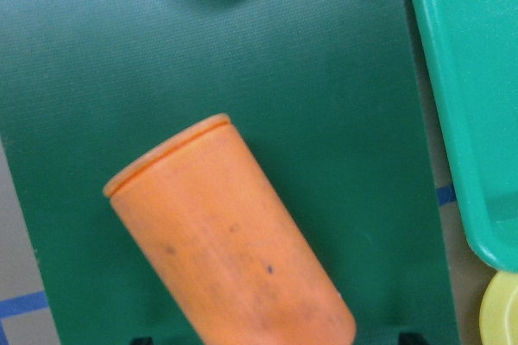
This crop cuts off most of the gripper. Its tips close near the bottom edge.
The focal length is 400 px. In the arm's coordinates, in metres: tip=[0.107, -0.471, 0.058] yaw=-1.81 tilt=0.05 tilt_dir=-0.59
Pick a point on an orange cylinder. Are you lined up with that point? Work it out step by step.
Orange cylinder: at (196, 202)
Going straight down, the gripper lands at: (273, 344)
Error right in the picture: about -0.025 m
Error up in the picture: about 0.061 m
Picture right, in the arm's axes = (cos(yaw), sin(yaw)) = (cos(-1.81), sin(-1.81)) = (-0.237, -0.972)
Picture up, in the arm's axes = (-sin(yaw), cos(yaw)) = (0.972, -0.237)
Move = error right * picture right + error up * picture up = -0.025 * (-0.237, -0.972) + 0.061 * (0.972, -0.237) = (0.065, 0.010) m
Goal = tip + move = (0.107, -0.471) + (0.065, 0.010) = (0.172, -0.461) m
Distance to move = sqrt(0.065^2 + 0.010^2) = 0.066 m
Lined up (within 0.02 m)? 0.066 >= 0.02, so no
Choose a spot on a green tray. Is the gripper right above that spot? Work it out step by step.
Green tray: at (95, 77)
Going straight down, the gripper lands at: (273, 344)
Error right in the picture: about -0.062 m
Error up in the picture: about 0.103 m
Picture right, in the arm's axes = (cos(yaw), sin(yaw)) = (cos(-1.81), sin(-1.81)) = (-0.237, -0.972)
Picture up, in the arm's axes = (-sin(yaw), cos(yaw)) = (0.972, -0.237)
Move = error right * picture right + error up * picture up = -0.062 * (-0.237, -0.972) + 0.103 * (0.972, -0.237) = (0.115, 0.036) m
Goal = tip + move = (0.107, -0.471) + (0.115, 0.036) = (0.222, -0.435) m
Distance to move = sqrt(0.115^2 + 0.036^2) = 0.121 m
Lined up (within 0.02 m)? 0.121 >= 0.02, so no
